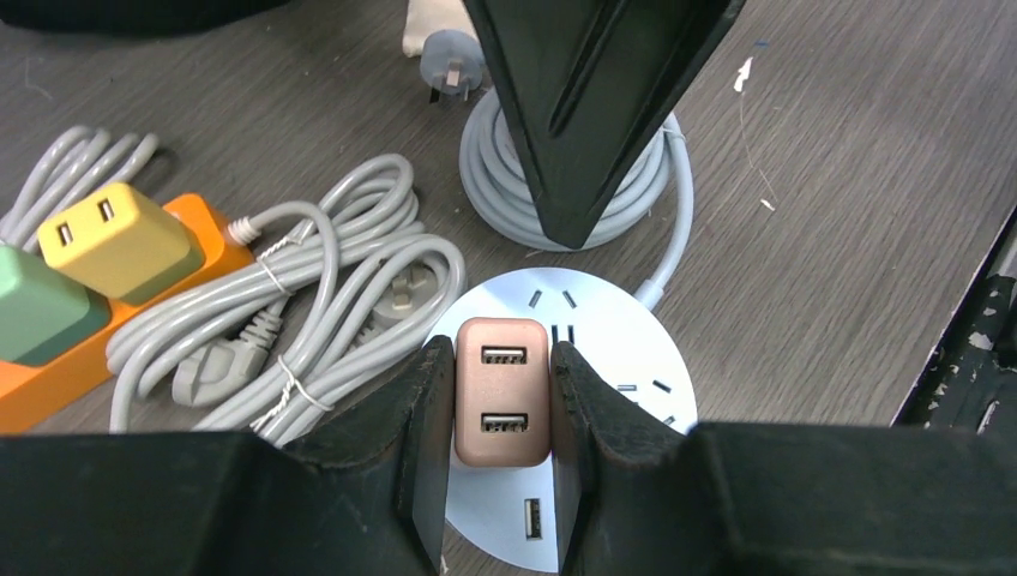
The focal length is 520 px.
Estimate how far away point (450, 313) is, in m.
0.21
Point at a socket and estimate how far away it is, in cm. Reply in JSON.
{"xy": [591, 315], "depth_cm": 20.2}
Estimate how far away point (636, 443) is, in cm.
7.6
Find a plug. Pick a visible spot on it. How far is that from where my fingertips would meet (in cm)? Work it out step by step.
Where the fingertips would meet: at (499, 353), depth ≈ 14.9 cm
Plug: at (114, 240), depth ≈ 21.0 cm
Ahead = object depth − fingertip depth = 21.0 − 14.9 = 6.1 cm
Right of the fingertips ≈ -15.9 cm
Down from the fingertips ≈ -3.9 cm
Straight-line distance = √(ahead² + right² + down²) = √(6.1² + (-15.9)² + (-3.9)²) = 17.5 cm
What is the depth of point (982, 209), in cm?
25.7
